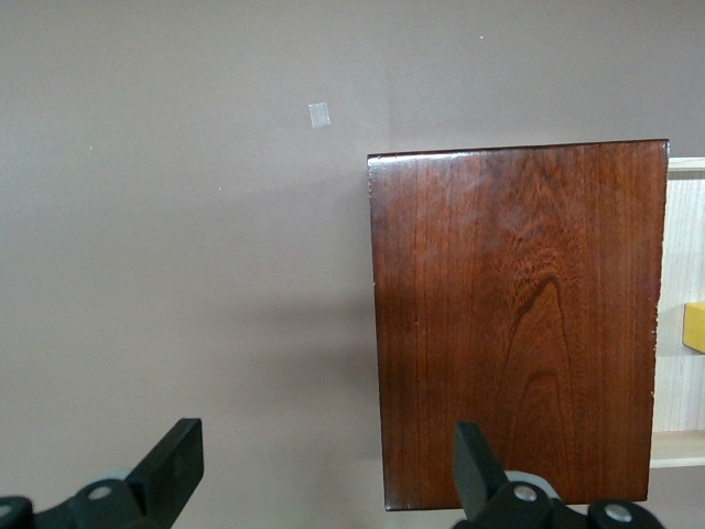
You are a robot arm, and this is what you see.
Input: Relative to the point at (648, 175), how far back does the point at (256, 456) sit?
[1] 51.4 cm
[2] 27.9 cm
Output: [2]
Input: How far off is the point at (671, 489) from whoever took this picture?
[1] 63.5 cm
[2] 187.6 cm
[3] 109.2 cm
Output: [1]
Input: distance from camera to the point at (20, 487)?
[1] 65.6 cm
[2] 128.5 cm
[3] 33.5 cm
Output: [1]
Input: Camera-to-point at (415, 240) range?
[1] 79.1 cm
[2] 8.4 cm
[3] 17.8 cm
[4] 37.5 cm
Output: [4]
